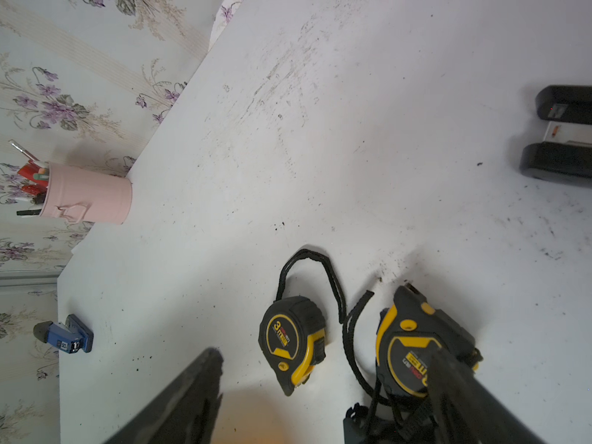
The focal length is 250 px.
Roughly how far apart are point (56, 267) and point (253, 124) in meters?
0.783

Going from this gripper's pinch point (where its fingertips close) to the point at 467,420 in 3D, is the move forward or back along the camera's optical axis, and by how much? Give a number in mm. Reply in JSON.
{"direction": "back", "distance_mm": 24}

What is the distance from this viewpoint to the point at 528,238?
0.152 m

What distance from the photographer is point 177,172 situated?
43.8 cm

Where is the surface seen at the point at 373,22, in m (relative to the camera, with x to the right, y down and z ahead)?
(0.078, -0.187, 0.243)

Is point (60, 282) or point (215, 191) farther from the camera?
point (60, 282)

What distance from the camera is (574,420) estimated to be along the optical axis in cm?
13.1

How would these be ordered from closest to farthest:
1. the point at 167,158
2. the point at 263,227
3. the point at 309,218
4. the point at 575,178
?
1. the point at 575,178
2. the point at 309,218
3. the point at 263,227
4. the point at 167,158

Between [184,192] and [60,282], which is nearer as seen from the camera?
[184,192]

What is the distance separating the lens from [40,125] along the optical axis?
0.474 metres

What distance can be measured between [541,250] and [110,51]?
1.936 feet

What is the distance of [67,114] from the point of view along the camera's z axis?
47.3 centimetres

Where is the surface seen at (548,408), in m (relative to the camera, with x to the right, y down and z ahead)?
(0.155, 0.107, 0.139)

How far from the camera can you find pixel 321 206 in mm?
255

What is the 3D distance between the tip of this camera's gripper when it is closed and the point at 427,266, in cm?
13.4

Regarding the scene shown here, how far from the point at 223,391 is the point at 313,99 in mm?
339

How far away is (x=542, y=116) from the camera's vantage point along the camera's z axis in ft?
0.476

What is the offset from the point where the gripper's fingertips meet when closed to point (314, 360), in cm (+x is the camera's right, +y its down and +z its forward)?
(0.6, 6.0, 11.6)

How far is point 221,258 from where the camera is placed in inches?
13.45

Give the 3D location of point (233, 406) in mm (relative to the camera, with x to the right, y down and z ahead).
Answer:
(-71, 200, 299)

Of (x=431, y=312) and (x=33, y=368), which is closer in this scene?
(x=431, y=312)

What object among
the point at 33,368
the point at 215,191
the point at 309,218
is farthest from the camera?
the point at 33,368

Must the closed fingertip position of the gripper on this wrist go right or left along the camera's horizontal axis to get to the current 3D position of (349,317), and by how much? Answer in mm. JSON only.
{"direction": "right", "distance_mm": 36}

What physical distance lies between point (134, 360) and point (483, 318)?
0.514 m

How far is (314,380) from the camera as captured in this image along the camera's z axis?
0.784 ft

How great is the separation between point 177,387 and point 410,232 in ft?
0.595

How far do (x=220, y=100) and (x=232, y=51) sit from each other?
72mm
